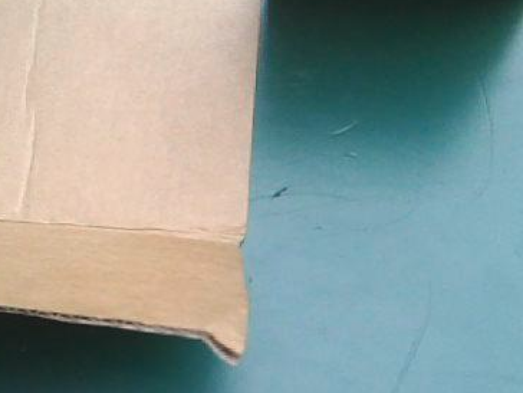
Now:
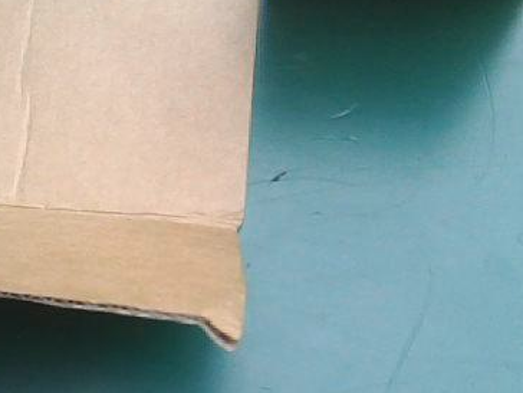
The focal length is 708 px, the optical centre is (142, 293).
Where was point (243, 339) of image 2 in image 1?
[246, 353]
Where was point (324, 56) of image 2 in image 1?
[323, 74]
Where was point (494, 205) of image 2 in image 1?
[493, 219]
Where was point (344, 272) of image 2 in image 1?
[345, 286]
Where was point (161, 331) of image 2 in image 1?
[165, 345]
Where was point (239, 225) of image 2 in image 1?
[241, 240]
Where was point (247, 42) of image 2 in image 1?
[248, 60]
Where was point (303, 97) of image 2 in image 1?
[304, 113]
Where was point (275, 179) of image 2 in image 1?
[276, 194]
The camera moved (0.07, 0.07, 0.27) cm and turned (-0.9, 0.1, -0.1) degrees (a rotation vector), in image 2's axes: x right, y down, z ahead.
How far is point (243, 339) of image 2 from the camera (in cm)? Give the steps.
Match in image 1: (246, 353)
Lens distortion: small
Without the rotation = (246, 353) rotated by (0.9, -0.1, 0.1) degrees = (245, 342)
Parallax in y = 342 - 339 = 3 px, too small to triangulate
Depth ≈ 20.9 cm
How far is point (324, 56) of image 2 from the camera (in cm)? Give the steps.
Match in image 1: (323, 74)
Lens distortion: small
Without the rotation = (323, 74) rotated by (0.9, -0.1, 0.1) degrees = (323, 62)
Parallax in y = 62 - 56 = 6 px, too small to triangulate
Depth ≈ 23.5 cm
